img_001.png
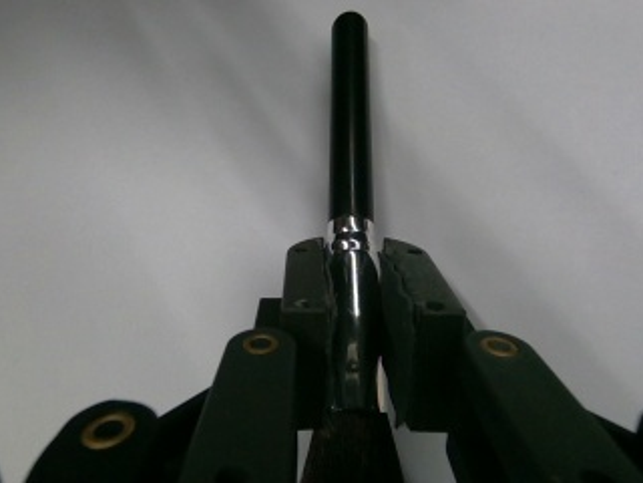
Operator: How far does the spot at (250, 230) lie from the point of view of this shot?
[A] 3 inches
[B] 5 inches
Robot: [B]
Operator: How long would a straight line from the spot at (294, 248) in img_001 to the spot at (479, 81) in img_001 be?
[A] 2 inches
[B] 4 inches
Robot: [B]
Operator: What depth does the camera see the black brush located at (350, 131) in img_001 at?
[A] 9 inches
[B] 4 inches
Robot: [B]
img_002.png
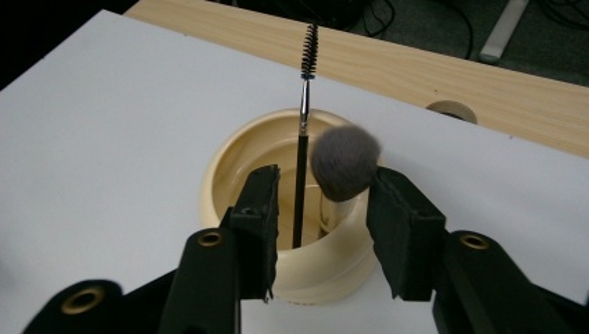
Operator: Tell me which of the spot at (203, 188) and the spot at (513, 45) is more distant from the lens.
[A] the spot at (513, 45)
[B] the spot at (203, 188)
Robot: [A]
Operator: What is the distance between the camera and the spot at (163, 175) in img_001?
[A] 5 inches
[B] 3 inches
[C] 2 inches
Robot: [A]
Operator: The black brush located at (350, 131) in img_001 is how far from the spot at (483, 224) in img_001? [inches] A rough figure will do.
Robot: 2 inches
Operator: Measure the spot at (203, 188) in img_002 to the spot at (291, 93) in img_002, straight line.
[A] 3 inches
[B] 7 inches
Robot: [B]
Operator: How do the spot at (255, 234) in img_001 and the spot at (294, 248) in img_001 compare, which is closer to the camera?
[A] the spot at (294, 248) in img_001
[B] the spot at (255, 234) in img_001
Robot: [A]
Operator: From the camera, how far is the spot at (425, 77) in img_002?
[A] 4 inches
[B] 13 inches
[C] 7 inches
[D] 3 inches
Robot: [B]
